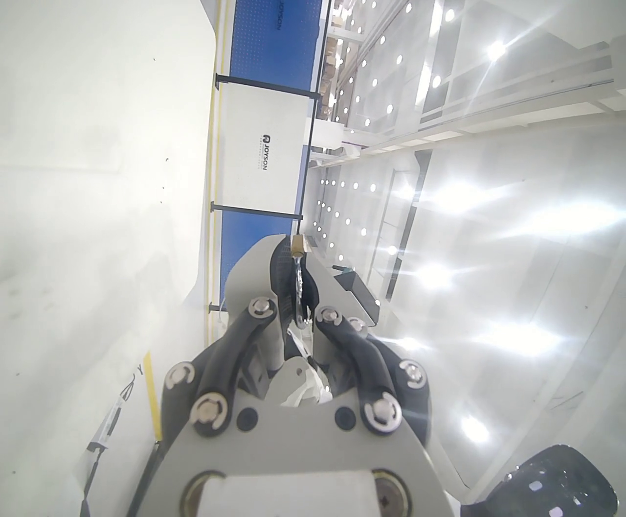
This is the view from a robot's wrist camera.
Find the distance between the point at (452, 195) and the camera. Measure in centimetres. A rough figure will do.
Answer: 441 centimetres
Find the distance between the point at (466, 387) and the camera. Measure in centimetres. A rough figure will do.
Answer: 400 centimetres
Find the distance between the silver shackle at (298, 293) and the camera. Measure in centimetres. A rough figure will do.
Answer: 12 centimetres
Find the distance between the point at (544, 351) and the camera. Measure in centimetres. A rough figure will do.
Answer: 338 centimetres
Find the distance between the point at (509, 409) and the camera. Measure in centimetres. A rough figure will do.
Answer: 340 centimetres
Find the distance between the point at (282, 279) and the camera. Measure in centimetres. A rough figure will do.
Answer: 12 centimetres
